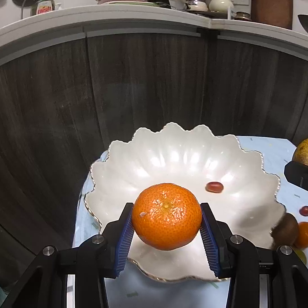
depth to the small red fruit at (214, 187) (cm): 27.4
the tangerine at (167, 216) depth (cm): 9.0
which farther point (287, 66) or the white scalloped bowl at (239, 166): point (287, 66)
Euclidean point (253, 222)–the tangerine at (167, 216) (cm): 19.4
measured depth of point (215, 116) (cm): 66.0
